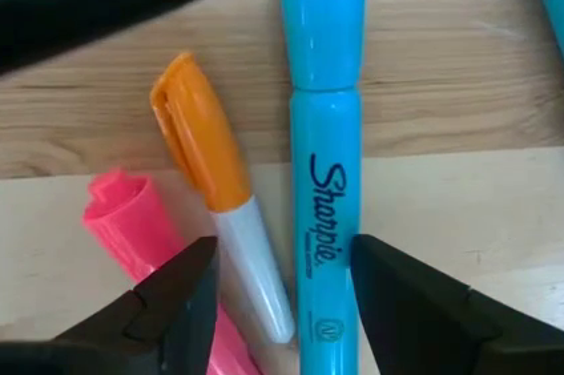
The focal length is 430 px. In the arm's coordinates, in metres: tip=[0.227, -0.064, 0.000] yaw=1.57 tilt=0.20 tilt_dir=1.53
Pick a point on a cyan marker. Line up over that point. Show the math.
Cyan marker: pixel (321, 232)
Where the gripper would land: (280, 241)
Gap right in the picture ≈ 0.008 m
Gap up in the picture ≈ 0.006 m
Picture right, in the arm's axes = (cos(yaw), sin(yaw)) = (cos(1.57), sin(1.57)) = (0.001, 1.000)
Picture up, in the arm's axes = (-sin(yaw), cos(yaw)) = (-1.000, 0.001)
Move = gap right × picture right + gap up × picture up = 0.008 × (0.001, 1.000) + 0.006 × (-1.000, 0.001) = (-0.006, 0.008) m
Target = tip + move = (0.227, -0.064) + (-0.006, 0.008) = (0.221, -0.056) m
Length of the move = √((-0.006)² + 0.008²) = 0.010 m
Lined up before the move (within 0.02 m)? 0.010 < 0.02, so yes
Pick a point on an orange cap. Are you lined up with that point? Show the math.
Orange cap: pixel (221, 205)
Where the gripper would land: (280, 241)
Gap right in the picture ≈ -0.017 m
Gap up in the picture ≈ 0.014 m
Picture right, in the arm's axes = (cos(yaw), sin(yaw)) = (cos(1.57), sin(1.57)) = (0.001, 1.000)
Picture up, in the arm's axes = (-sin(yaw), cos(yaw)) = (-1.000, 0.001)
Move = gap right × picture right + gap up × picture up = -0.017 × (0.001, 1.000) + 0.014 × (-1.000, 0.001) = (-0.014, -0.017) m
Target = tip + move = (0.227, -0.064) + (-0.014, -0.017) = (0.213, -0.081) m
Length of the move = √((-0.014)² + (-0.017)²) = 0.022 m
Lined up (within 0.02 m)? 0.022 ≥ 0.02, so no
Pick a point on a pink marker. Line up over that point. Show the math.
Pink marker: pixel (135, 238)
Where the gripper would land: (280, 241)
Gap right in the picture ≈ -0.038 m
Gap up in the picture ≈ 0.007 m
Picture right, in the arm's axes = (cos(yaw), sin(yaw)) = (cos(1.57), sin(1.57)) = (0.001, 1.000)
Picture up, in the arm's axes = (-sin(yaw), cos(yaw)) = (-1.000, 0.001)
Move = gap right × picture right + gap up × picture up = -0.038 × (0.001, 1.000) + 0.007 × (-1.000, 0.001) = (-0.007, -0.038) m
Target = tip + move = (0.227, -0.064) + (-0.007, -0.038) = (0.220, -0.102) m
Length of the move = √((-0.007)² + (-0.038)²) = 0.039 m
Lined up before the move (within 0.02 m)? 0.039 ≥ 0.02, so no
